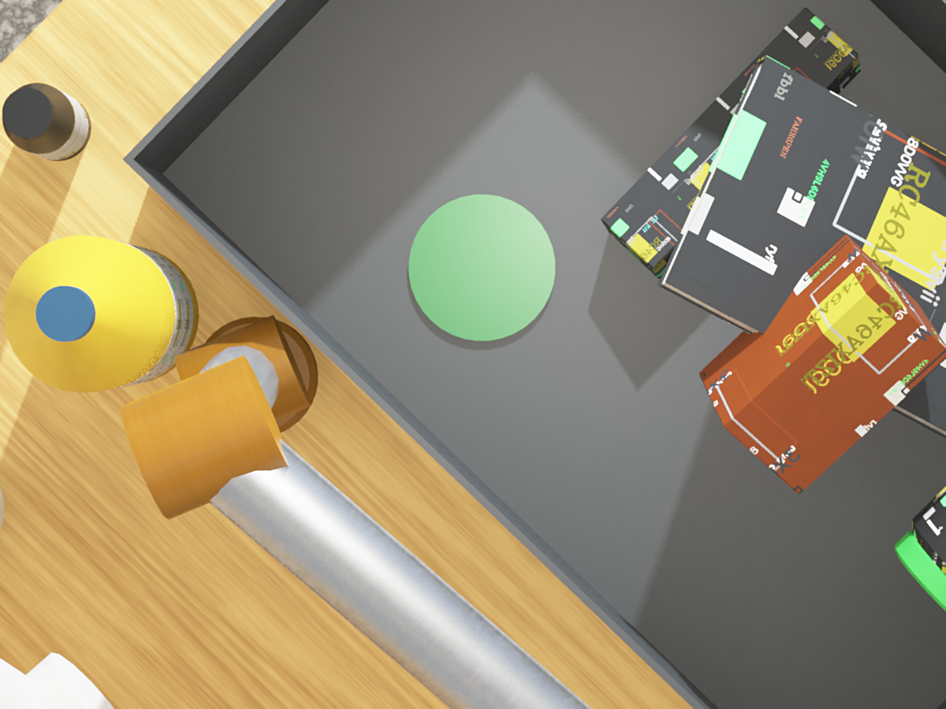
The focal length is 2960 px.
How far into the scene is the bottle at (46, 122), counting from the camera (cm)? 175
Now find how far the bottle at (46, 122) is from the point at (403, 220). I need it in cm. 25
Depth to the point at (12, 364), please. I need it in cm. 188
Depth estimate for the coaster at (482, 267), please. I need it in cm. 188
Camera-to-point at (403, 220) range (cm)? 188
Tell me which of the point at (209, 8) and the point at (236, 360) sits nearer to the lens. point at (236, 360)
Give the depth of the box at (824, 365) relative to the camera. I need it in cm. 168
Distance, the point at (12, 364) to the coaster at (482, 267) (cm)? 31
